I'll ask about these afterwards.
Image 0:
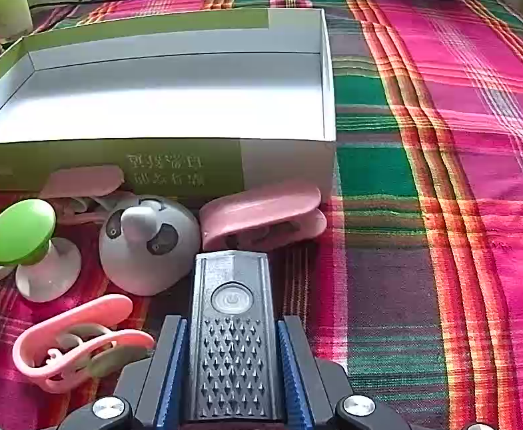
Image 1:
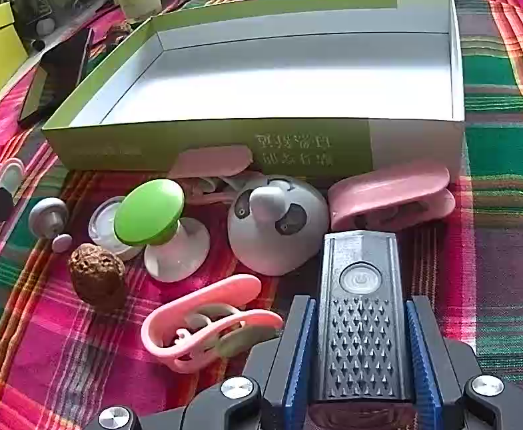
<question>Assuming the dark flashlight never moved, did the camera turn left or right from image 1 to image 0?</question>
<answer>right</answer>
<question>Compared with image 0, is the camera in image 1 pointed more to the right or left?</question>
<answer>left</answer>
